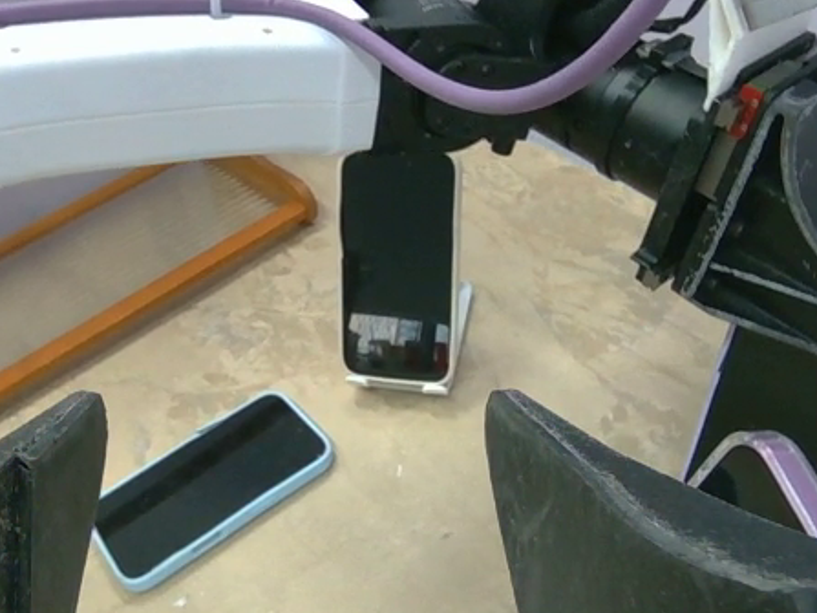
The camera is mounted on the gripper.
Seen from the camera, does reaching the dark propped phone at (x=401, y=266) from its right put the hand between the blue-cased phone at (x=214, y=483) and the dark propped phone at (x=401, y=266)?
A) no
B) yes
A) no

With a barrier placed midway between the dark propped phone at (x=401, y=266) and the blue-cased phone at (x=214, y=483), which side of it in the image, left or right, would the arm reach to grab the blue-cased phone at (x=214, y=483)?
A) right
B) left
B) left

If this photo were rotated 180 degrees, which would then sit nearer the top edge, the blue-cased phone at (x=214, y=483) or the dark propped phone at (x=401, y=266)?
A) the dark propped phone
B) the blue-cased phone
B) the blue-cased phone

